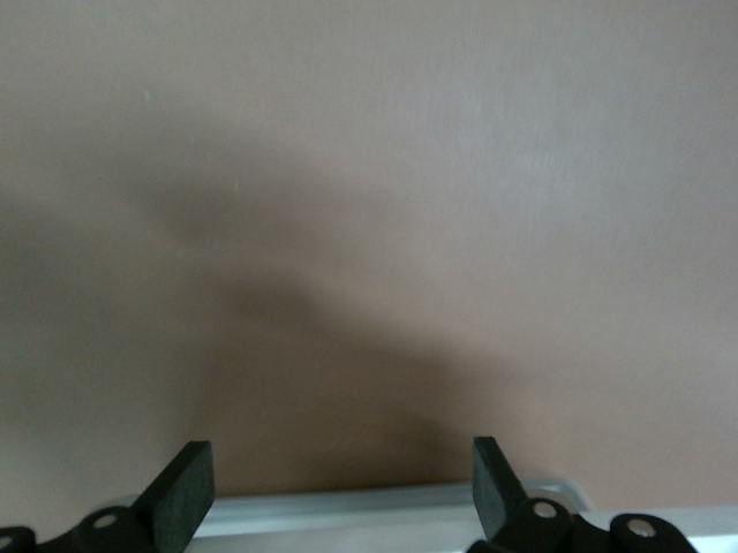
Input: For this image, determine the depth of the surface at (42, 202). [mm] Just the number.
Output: 246
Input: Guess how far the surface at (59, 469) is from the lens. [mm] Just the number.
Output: 296
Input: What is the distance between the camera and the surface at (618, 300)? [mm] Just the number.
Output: 263
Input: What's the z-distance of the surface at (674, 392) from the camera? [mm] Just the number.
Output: 280
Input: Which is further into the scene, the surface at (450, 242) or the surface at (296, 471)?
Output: surface at (296, 471)
